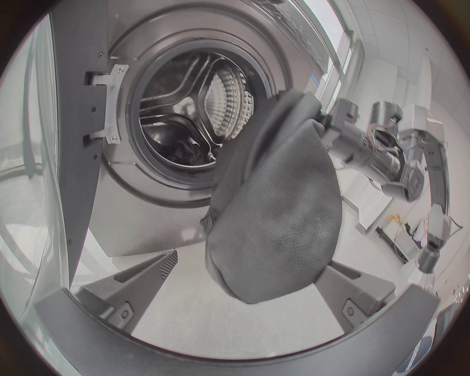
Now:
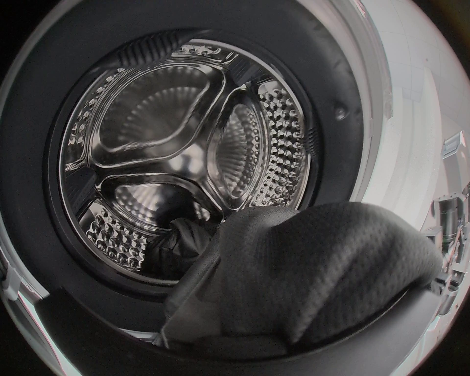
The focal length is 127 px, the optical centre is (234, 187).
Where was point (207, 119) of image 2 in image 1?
[198, 80]
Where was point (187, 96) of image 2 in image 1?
[184, 65]
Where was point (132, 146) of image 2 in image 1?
[148, 98]
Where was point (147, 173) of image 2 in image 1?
[159, 116]
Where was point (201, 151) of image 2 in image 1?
[194, 102]
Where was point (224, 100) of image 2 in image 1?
[209, 67]
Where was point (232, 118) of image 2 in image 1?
[215, 79]
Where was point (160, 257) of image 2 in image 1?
[170, 160]
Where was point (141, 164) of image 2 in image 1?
[155, 110]
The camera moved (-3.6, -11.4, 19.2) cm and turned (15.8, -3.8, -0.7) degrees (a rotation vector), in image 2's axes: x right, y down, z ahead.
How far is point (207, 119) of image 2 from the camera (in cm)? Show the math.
In image 1: (198, 80)
Lens distortion: too large to triangulate
Depth by eye ~ 28.1 cm
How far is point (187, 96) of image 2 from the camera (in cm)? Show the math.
In image 1: (184, 65)
Lens distortion: too large to triangulate
Depth by eye ~ 25.4 cm
